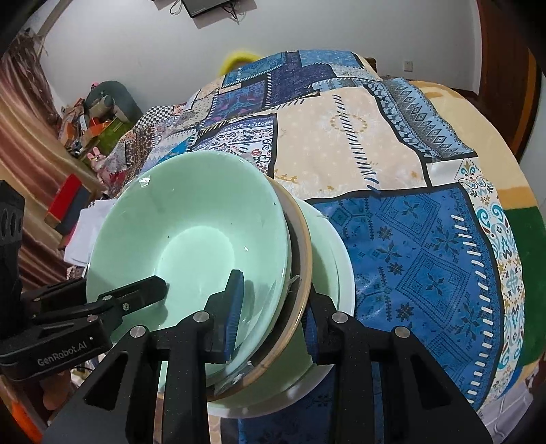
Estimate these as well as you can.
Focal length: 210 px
> From the camera, how far is the spot at (x=338, y=165) in cm? Return JSON.
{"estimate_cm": 21.3}
> From the camera, how far is the spot at (x=419, y=79) in cm? Return JSON.
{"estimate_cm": 105.6}
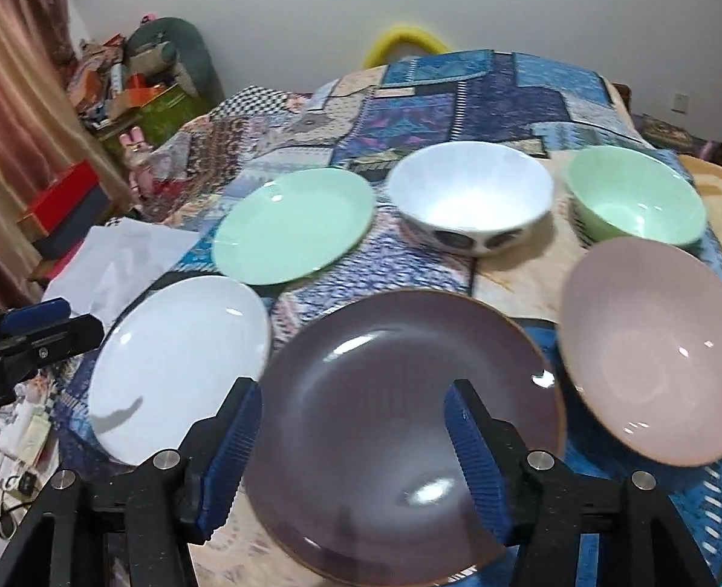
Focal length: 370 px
> From the camera, how far is the spot at (x=341, y=510) in cm? Return JSON.
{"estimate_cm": 18.1}
> From the camera, how far is the spot at (x=224, y=394) in cm? Return JSON.
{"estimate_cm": 26.5}
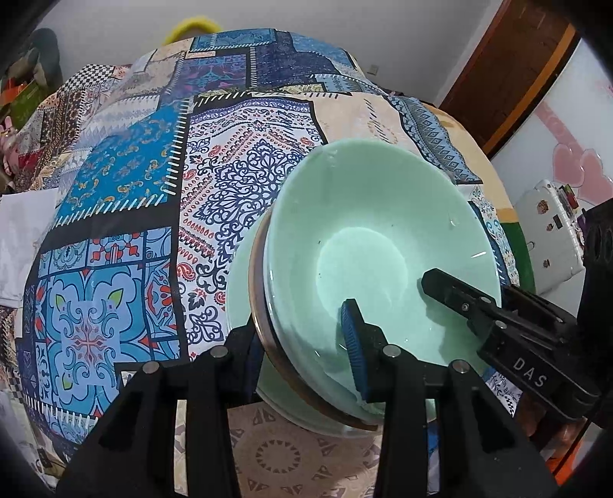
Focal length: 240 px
> From the camera, how far is the spot at (x=186, y=215) in cm? Return JSON.
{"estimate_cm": 18.9}
> From the camera, how far is the spot at (x=289, y=372) in cm? Return JSON.
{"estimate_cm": 7.7}
